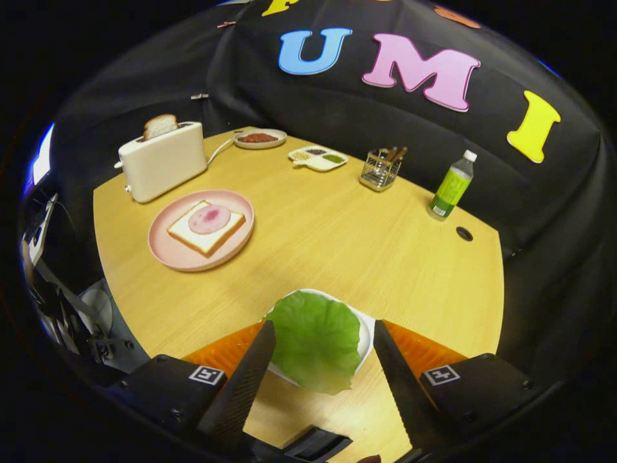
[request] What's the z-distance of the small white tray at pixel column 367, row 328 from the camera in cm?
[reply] 23.2 cm.
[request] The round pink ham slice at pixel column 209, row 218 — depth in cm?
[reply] 32.6 cm.
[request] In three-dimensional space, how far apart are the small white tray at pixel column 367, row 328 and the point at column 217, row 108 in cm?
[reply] 126.6 cm.
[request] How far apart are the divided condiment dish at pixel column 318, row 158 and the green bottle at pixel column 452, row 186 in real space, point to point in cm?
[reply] 38.9 cm.
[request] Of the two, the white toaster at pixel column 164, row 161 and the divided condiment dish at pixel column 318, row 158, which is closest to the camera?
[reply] The white toaster.
